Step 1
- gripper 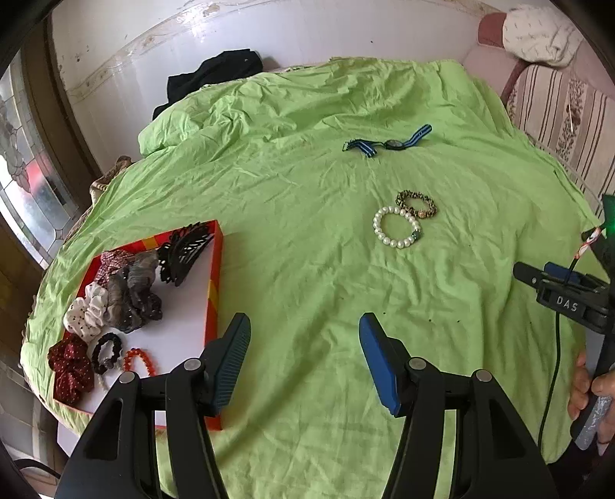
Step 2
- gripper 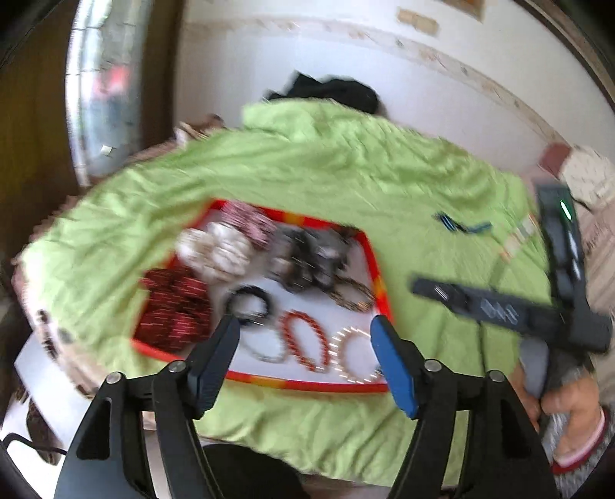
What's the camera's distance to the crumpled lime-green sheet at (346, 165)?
64.3 centimeters
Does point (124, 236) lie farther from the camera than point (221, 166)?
no
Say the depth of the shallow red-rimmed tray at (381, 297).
28.6 centimeters
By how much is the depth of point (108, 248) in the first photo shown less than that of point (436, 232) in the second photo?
16.3 centimeters
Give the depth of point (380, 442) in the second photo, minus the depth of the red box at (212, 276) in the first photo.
-7.7 centimeters
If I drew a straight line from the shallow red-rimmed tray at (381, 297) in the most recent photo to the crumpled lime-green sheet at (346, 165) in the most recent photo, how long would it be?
47.8 centimeters
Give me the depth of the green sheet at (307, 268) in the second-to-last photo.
26.5 centimeters
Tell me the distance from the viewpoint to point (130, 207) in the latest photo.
31.5 centimeters
